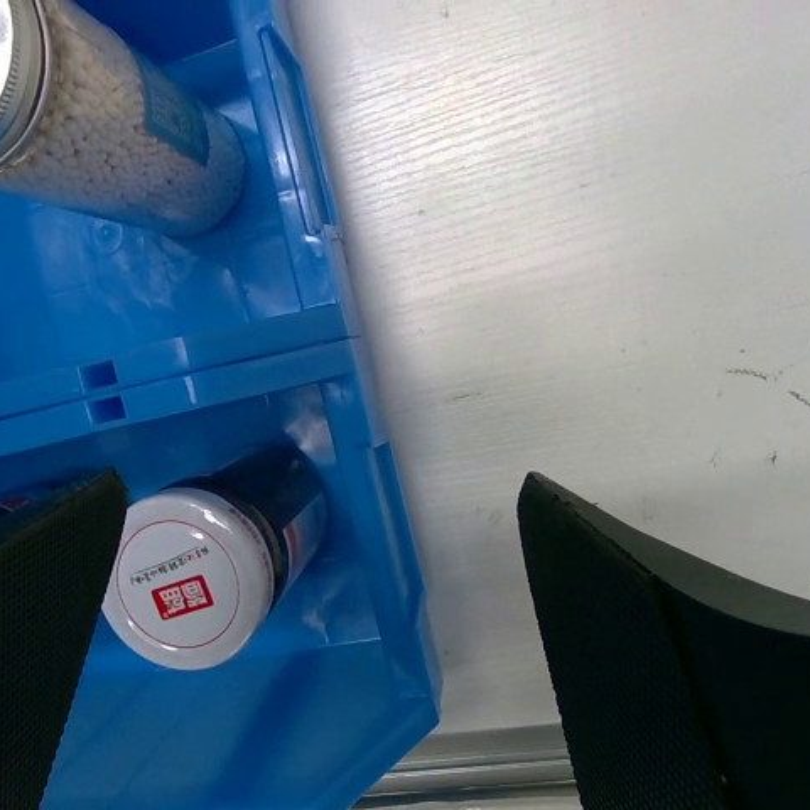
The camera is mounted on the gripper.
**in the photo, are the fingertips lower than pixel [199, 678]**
no

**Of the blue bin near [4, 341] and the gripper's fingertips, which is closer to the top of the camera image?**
the blue bin near [4, 341]

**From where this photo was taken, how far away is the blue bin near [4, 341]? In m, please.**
approx. 0.328 m

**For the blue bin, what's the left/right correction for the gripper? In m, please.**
left 0.167 m

